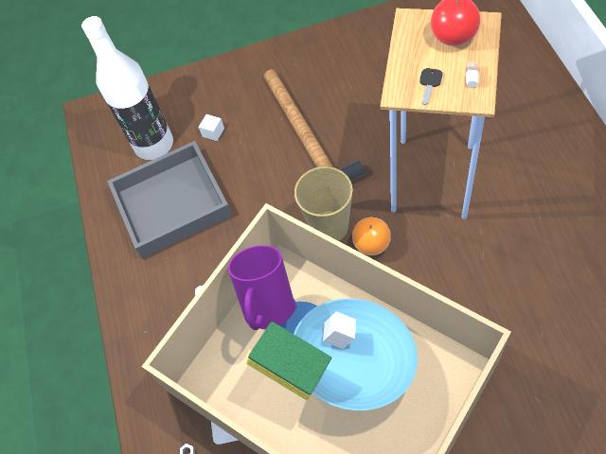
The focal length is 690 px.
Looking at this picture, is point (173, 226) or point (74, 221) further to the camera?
point (74, 221)

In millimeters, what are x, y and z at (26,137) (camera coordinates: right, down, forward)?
(-992, -322, 2497)

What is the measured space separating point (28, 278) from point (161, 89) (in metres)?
1.130

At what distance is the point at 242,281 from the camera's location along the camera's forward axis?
956 mm

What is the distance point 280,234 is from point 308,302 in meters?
0.116

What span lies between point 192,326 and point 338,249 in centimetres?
24.2

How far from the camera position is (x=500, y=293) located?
1.070 meters

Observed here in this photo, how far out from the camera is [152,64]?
2599 millimetres

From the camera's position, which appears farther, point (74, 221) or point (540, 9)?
point (74, 221)

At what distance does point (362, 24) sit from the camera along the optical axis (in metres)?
1.376

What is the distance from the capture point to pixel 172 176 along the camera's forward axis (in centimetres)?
124.6

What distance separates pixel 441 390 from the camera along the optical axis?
1.006m

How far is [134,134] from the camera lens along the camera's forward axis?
1207 millimetres

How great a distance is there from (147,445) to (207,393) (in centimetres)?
11.3

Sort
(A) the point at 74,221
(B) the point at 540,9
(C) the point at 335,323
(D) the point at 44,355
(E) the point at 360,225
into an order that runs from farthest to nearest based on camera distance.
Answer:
1. (A) the point at 74,221
2. (D) the point at 44,355
3. (B) the point at 540,9
4. (E) the point at 360,225
5. (C) the point at 335,323

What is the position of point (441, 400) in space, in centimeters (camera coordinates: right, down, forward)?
(19.9, 25.0, 99.9)

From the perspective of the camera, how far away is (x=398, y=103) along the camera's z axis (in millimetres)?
900

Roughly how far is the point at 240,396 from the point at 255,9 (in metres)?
1.971

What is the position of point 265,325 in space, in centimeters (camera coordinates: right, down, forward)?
(-5.4, 14.2, 100.1)

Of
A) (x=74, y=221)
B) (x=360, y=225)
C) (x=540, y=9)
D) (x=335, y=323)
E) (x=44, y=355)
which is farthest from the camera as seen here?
(x=74, y=221)

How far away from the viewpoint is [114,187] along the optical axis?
1.207 m

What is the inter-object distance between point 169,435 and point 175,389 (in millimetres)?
131
